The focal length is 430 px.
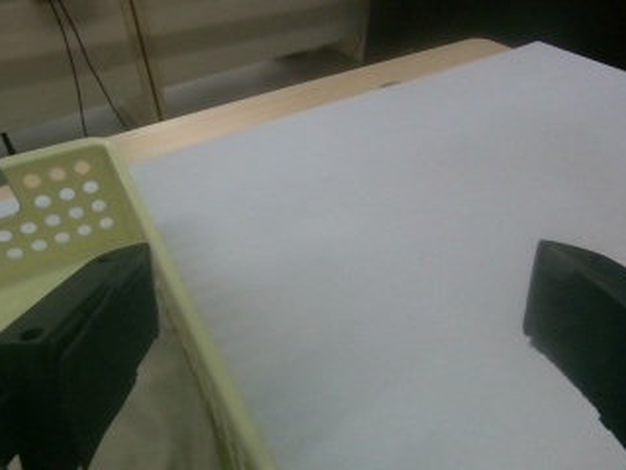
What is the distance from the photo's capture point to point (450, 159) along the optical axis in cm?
40.3

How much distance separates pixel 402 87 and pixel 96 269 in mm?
491

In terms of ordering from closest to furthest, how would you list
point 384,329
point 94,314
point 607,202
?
point 94,314
point 384,329
point 607,202

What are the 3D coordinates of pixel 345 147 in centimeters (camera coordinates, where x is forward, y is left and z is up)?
(41.5, -3.1, 8.5)

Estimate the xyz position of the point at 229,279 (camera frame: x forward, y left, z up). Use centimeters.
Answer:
(29.4, 5.8, -3.1)

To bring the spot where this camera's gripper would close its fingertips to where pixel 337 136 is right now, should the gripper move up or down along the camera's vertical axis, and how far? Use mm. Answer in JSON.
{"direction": "up", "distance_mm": 107}

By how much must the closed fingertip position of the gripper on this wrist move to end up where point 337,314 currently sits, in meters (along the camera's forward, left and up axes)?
(0.160, -0.010, -0.044)

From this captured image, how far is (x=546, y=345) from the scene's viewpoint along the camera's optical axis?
91 mm

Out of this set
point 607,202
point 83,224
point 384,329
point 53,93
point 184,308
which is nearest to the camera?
point 184,308

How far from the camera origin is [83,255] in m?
0.300

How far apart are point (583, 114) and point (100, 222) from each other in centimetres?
49.5

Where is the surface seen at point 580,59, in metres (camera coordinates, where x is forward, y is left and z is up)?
(0.577, -0.358, 0.235)

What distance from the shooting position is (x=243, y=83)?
2.007 m

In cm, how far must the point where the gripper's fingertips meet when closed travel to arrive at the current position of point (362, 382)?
15.0

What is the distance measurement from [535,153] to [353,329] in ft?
0.902

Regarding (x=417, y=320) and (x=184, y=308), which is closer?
(x=184, y=308)

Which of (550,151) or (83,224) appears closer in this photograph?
(83,224)

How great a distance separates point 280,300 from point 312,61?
2129 millimetres

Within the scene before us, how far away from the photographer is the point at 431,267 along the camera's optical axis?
30.6cm

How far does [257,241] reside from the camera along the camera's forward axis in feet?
1.054

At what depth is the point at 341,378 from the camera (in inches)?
9.54

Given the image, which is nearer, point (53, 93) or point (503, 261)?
point (503, 261)

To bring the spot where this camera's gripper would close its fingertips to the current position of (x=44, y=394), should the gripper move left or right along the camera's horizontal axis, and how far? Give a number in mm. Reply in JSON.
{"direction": "left", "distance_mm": 45}

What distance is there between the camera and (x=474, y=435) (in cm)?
22.1

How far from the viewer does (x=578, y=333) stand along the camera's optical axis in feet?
0.270

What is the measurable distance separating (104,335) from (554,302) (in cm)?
8.7
